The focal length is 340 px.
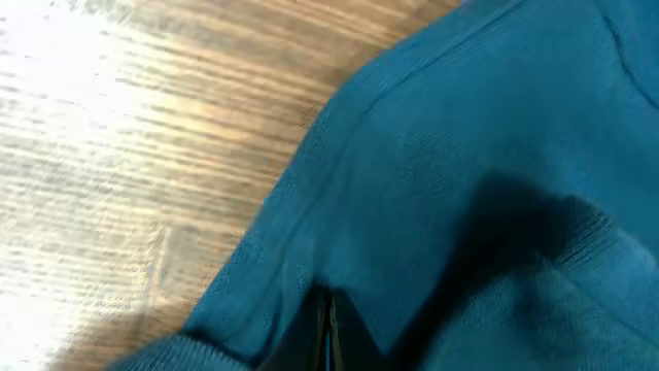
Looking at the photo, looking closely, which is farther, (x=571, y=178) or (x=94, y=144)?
(x=571, y=178)

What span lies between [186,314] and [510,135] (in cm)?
11.1

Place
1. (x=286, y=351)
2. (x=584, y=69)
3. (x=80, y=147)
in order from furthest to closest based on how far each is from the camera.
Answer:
(x=584, y=69) > (x=80, y=147) > (x=286, y=351)

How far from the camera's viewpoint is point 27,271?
0.09 meters

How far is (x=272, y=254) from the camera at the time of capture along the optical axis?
0.09m

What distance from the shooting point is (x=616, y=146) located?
0.11 metres

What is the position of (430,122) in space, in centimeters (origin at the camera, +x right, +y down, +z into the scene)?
(3.0, -1.9, 9.9)

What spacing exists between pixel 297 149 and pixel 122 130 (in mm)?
46

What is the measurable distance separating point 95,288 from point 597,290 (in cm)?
15.2

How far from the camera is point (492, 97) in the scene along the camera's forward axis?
0.333ft

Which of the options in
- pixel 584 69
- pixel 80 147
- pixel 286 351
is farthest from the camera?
pixel 584 69

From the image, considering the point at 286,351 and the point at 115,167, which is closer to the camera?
the point at 286,351

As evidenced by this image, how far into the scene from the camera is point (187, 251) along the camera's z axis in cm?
9.2

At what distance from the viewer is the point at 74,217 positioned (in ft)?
0.28

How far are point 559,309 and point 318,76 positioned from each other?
106mm

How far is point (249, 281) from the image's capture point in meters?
0.09

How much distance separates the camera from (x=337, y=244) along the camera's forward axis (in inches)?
3.84

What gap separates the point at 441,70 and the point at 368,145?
0.03m

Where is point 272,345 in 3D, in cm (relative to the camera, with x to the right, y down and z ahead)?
(-1.6, 4.6, 9.6)

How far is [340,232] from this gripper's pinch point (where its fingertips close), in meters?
0.02

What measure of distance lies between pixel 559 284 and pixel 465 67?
7.5cm

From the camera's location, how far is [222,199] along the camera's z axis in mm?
92

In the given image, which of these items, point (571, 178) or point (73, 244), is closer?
point (73, 244)

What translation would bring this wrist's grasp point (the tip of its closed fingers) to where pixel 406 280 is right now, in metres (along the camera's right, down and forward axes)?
(0.025, -0.005, 0.008)

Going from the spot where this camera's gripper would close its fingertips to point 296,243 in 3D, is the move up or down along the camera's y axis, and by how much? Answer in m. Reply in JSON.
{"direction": "up", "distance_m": 0.017}

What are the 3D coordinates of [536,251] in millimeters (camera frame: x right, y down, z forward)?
(67, 21, 107)

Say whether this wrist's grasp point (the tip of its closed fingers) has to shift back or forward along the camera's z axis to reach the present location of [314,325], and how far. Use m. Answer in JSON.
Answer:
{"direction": "back", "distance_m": 0.024}
